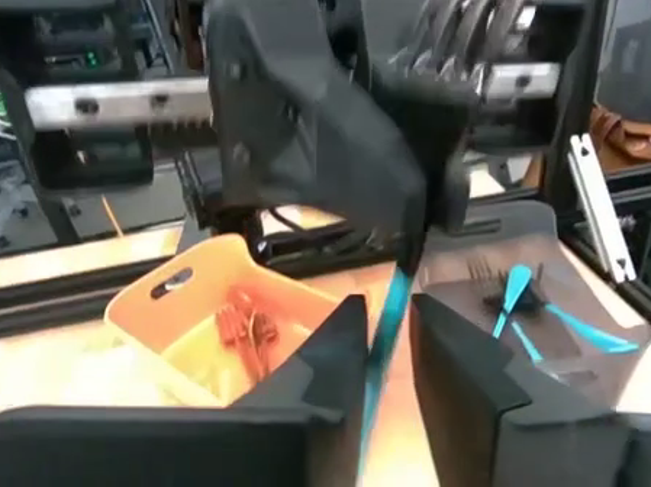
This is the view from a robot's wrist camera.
What's the lateral misalignment of the orange container at column 208, row 321 relative to the jaws?
left 141 mm
Compute the lateral displacement of the grey container at column 556, row 257 from the center of the fingertips.
right 185 mm
From the fingertips, how far forward (along the gripper axis) is the orange container at column 208, row 321?
300 mm
